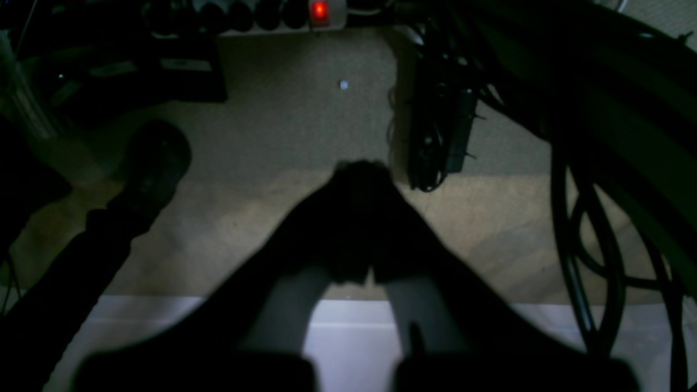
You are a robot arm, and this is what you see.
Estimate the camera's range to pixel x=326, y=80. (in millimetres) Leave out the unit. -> 596
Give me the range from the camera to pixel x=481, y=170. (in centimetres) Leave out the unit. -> 74.5
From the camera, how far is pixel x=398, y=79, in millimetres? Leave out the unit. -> 591
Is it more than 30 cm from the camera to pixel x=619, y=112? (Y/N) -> N.
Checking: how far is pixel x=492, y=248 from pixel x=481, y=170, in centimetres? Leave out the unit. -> 30.9
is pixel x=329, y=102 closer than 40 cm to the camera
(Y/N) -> N.
